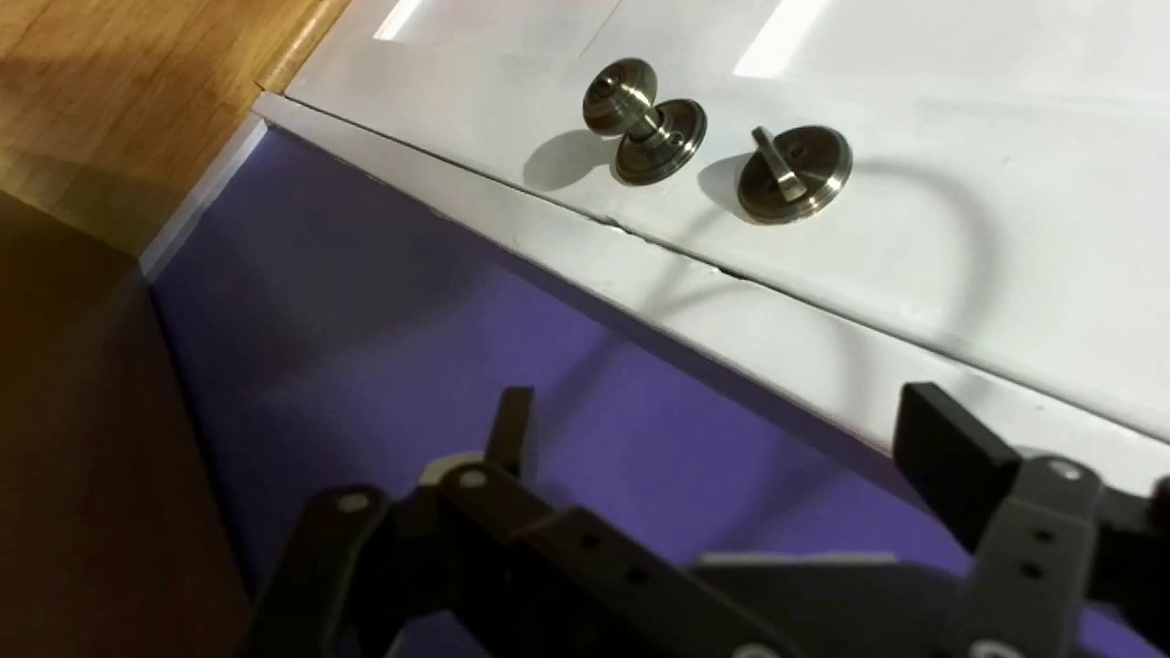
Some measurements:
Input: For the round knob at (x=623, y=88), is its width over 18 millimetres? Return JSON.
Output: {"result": true}
